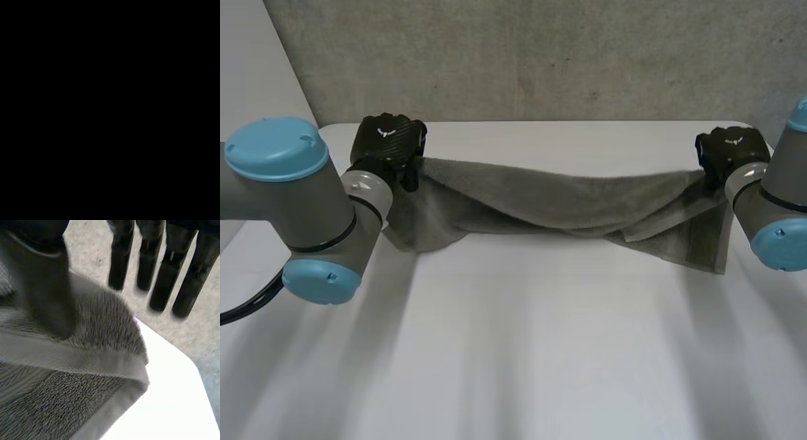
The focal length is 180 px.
Query: Say how much deeper the spot at (216, 360) sits than the spot at (168, 364).
Result: Around 4.0 in, I think.
Query: Can you tell how far the spot at (133, 268) is from the camera?
Result: It's about 20.7 in away.
Query: Of the spot at (171, 358) and the spot at (177, 417), is the latter farther from the camera? Yes or no?
Result: no
Query: Distance of the spot at (158, 337) from the lens?
Result: The spot at (158, 337) sits about 22.0 in away.
Query: Let me know the depth of the spot at (215, 390).
Result: It's roughly 23.7 in from the lens.
